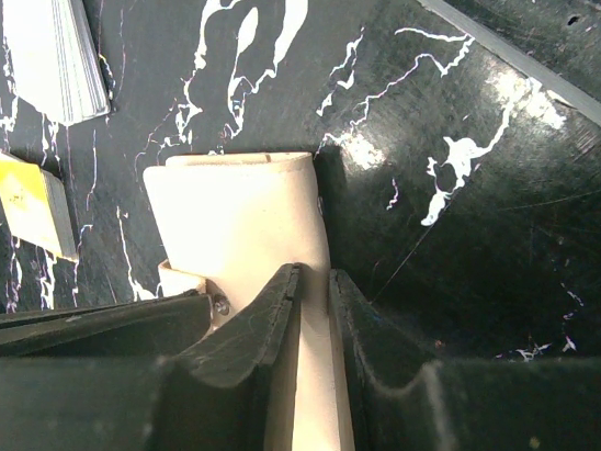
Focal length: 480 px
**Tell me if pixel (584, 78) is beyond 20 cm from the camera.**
nope

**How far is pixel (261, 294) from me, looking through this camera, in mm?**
117 mm

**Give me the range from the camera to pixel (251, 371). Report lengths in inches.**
2.7 in

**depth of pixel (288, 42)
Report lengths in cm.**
13.8 cm

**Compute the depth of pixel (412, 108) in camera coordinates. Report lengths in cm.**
11.7 cm

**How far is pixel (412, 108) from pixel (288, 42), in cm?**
4.5 cm

